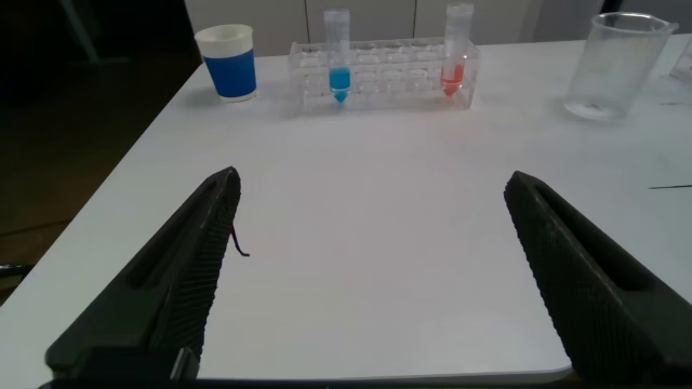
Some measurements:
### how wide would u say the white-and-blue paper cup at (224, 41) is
Around 6.3 cm across.

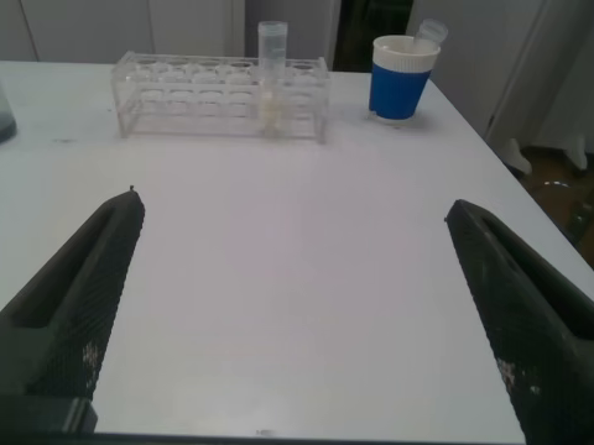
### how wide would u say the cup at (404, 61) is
Around 6.5 cm across.

